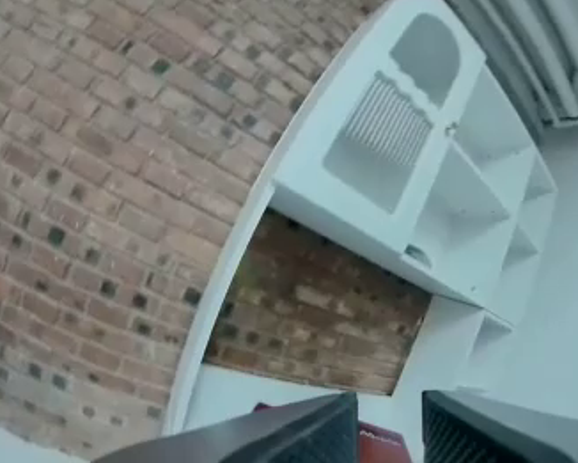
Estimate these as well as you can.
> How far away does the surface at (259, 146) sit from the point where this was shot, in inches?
roughly 28.9 inches
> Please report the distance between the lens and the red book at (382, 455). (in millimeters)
roughly 500 millimeters
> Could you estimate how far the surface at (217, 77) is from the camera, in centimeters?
roughly 69.2 centimeters
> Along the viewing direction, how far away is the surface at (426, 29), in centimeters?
roughly 52.1 centimeters
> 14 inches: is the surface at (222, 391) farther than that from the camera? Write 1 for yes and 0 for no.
1
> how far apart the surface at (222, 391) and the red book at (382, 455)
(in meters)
roughly 0.427 meters
